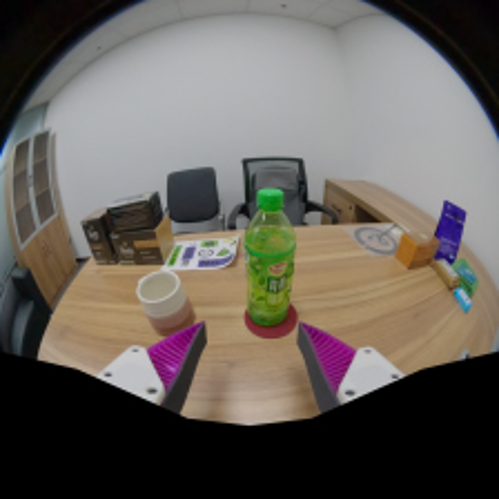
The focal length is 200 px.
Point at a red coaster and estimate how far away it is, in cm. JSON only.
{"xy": [275, 330], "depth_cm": 28.3}
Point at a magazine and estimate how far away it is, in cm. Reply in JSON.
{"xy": [201, 252], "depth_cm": 49.2}
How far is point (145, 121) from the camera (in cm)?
119.1
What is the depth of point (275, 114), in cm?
127.6
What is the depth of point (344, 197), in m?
1.07
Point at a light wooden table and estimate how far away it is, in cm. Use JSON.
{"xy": [379, 279], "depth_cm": 36.3}
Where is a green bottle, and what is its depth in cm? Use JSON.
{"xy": [270, 263], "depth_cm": 22.1}
